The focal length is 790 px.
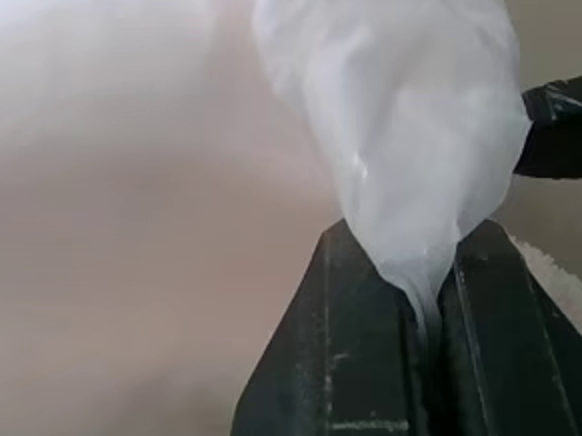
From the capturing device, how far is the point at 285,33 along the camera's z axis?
96 millimetres

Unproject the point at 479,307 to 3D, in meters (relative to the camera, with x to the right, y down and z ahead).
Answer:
(0.016, 0.008, 0.069)

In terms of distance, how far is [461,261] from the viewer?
0.07 m

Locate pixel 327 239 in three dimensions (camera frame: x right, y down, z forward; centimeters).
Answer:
(0.3, 0.2, 7.6)

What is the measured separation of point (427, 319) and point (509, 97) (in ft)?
0.10

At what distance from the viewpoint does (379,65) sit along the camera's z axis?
0.282 feet

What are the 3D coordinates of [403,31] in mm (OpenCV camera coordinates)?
(13, -22, 90)

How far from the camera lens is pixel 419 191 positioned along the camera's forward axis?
0.250 ft

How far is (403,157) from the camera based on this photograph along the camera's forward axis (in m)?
0.08

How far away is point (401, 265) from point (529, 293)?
0.01 m

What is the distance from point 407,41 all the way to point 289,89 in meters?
0.02

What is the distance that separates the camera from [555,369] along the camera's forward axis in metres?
0.06

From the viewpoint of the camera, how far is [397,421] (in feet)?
0.20

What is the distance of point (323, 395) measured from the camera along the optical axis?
0.06 metres

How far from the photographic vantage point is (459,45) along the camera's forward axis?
0.292ft
